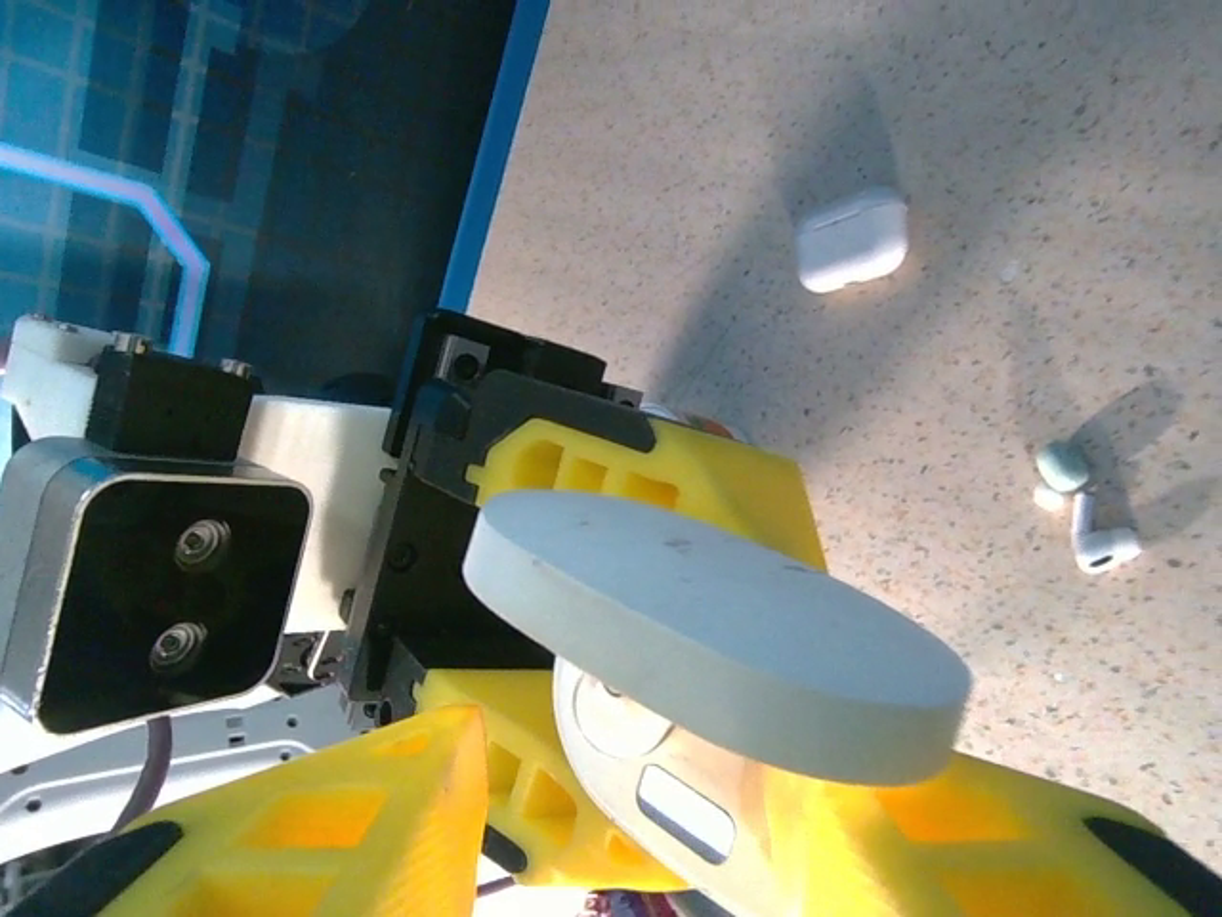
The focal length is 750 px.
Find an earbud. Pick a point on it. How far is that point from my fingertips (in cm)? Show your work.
Where the fingertips would meet: at (624, 744), depth ≈ 9.3 cm
Earbud: at (1104, 549), depth ≈ 28.4 cm
Forward = object depth − fingertip depth = 28.4 − 9.3 = 19.1 cm
Right of the fingertips ≈ 18.7 cm
Down from the fingertips ≈ -0.3 cm
Straight-line distance = √(forward² + right² + down²) = √(19.1² + 18.7² + (-0.3)²) = 26.7 cm
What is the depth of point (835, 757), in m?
0.064
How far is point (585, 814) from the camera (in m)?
0.120
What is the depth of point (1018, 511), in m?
0.320
